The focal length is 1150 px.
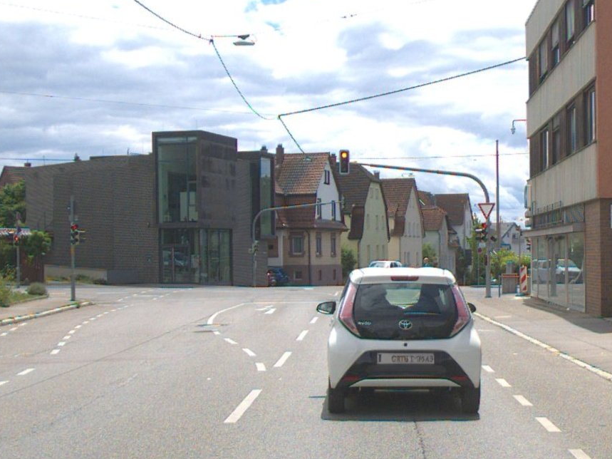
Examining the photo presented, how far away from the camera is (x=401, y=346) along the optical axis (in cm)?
1132

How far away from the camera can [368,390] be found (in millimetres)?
11576

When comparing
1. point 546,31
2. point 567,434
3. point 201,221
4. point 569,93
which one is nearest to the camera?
point 567,434

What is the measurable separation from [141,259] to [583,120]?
5142 cm

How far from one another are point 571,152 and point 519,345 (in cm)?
1513

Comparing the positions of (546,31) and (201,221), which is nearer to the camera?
(546,31)

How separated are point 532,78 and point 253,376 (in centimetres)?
3173

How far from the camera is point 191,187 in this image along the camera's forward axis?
77748 millimetres

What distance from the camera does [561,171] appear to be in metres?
36.0

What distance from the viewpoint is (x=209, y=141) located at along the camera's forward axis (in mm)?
78304

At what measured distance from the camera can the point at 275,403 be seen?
1286 cm

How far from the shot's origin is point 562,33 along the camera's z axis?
36.6 metres

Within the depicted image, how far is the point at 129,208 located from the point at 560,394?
68310 millimetres

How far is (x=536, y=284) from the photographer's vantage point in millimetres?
45469

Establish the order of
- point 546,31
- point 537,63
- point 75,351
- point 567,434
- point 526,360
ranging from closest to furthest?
point 567,434
point 526,360
point 75,351
point 546,31
point 537,63

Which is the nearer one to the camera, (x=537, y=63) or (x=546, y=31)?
(x=546, y=31)

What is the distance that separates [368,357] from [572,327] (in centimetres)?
1592

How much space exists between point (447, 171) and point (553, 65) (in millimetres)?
12082

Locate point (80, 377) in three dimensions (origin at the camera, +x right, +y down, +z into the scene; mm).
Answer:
(-3118, 1967, 16419)

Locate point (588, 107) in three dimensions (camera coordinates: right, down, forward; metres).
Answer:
(7.92, -3.27, 31.88)

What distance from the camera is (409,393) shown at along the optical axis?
11550mm

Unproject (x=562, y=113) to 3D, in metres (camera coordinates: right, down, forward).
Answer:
(8.28, -3.58, 36.70)

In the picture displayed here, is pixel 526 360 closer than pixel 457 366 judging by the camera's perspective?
No
